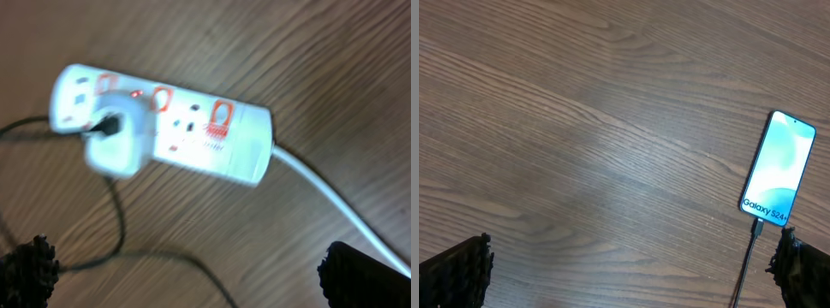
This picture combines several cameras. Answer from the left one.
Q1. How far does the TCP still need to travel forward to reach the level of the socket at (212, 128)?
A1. ~15.1 centimetres

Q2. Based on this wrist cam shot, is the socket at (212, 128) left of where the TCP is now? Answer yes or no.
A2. No

